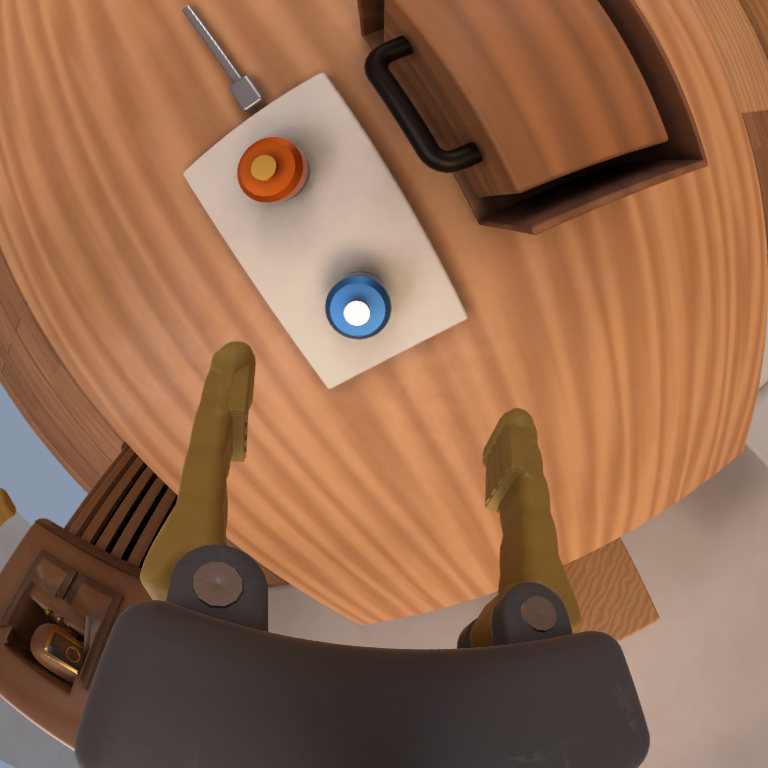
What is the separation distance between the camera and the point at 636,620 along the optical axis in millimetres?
571

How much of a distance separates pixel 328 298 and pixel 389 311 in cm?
4.1

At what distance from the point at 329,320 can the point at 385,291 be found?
0.138 ft

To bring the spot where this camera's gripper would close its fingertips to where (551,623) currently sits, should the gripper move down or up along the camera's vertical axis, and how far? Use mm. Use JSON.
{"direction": "down", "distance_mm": 42}

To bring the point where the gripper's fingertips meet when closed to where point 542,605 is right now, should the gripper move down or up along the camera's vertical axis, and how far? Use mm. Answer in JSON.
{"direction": "down", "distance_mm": 40}

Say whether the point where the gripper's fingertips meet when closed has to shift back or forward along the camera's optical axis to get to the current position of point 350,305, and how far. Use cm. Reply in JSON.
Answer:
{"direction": "forward", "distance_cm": 6.9}

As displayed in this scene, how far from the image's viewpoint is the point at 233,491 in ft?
1.188

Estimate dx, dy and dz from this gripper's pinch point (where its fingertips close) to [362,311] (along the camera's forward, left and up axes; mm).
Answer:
(71, 11, 54)

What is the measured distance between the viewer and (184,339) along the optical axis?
0.879 feet

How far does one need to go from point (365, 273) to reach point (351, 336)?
44 millimetres

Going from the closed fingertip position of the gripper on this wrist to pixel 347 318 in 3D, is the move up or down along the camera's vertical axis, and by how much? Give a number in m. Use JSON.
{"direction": "up", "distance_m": 0.050}

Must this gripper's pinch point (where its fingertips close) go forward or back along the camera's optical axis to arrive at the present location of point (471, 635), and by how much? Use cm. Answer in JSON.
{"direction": "back", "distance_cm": 7.3}

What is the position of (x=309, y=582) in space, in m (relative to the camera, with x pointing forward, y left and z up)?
(0.470, 0.121, -0.322)

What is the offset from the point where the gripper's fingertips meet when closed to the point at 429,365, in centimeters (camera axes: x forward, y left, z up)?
(14.8, -4.1, 2.4)

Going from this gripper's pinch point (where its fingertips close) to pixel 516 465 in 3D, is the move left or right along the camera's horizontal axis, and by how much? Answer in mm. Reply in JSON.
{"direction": "right", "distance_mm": 47}

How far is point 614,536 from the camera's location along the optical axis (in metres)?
0.441

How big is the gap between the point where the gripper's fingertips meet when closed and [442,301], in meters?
0.137

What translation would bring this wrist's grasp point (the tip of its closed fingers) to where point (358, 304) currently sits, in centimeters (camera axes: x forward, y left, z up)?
(6.9, 1.4, 5.8)

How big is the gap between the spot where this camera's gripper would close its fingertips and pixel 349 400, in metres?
0.167

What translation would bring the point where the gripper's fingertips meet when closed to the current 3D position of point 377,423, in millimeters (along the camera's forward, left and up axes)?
(177, 4, -28)
